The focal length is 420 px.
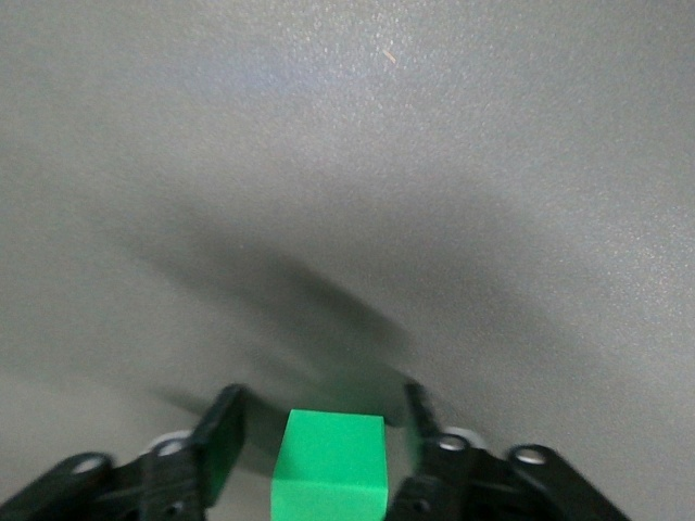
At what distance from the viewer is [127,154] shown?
0.130 meters

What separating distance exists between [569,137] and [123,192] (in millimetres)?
139

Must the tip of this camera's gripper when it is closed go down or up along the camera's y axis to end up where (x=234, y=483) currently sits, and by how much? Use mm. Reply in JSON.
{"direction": "down", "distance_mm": 23}

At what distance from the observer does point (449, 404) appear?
150 mm

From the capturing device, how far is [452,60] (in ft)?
0.393

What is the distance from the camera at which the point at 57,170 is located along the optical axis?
13.2cm

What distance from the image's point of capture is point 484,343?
0.143 meters

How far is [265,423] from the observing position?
6.10 inches

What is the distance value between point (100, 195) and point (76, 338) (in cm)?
5.3

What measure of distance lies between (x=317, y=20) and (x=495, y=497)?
13.5 centimetres

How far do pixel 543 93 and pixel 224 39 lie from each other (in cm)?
9.4

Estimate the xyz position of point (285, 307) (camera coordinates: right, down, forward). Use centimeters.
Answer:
(-2.2, 1.4, 14.2)

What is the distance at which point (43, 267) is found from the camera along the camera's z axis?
14.1 centimetres

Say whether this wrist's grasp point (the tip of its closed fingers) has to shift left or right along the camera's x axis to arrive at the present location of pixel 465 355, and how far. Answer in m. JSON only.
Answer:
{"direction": "right", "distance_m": 0.050}

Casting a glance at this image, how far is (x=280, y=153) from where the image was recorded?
12.8cm

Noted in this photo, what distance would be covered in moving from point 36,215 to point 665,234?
0.202m

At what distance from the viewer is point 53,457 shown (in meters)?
0.162

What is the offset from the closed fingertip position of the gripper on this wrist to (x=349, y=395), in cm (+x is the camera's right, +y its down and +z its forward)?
(1.0, -1.6, -1.4)

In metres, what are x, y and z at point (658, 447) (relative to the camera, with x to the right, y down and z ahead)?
(0.112, 0.067, 0.153)

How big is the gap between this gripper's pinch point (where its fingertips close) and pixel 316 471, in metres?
0.039

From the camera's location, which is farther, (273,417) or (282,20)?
(273,417)

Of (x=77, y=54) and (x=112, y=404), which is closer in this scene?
(x=77, y=54)

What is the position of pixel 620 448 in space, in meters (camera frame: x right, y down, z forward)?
(0.099, 0.068, 0.153)

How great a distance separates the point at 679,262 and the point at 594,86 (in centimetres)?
6.3

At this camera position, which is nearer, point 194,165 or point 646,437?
point 194,165
